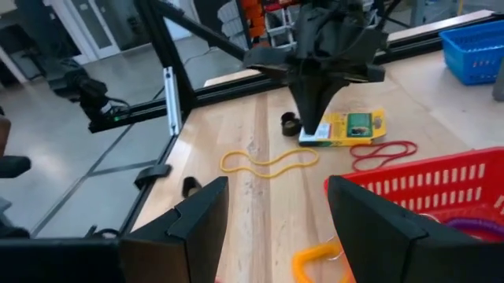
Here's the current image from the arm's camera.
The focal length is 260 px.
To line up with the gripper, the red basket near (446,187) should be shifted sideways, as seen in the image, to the left.
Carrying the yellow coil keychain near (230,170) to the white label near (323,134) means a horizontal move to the right in the frame.
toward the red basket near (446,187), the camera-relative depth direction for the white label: closer
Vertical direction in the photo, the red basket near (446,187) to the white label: up.
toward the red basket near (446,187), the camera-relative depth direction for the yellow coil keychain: closer
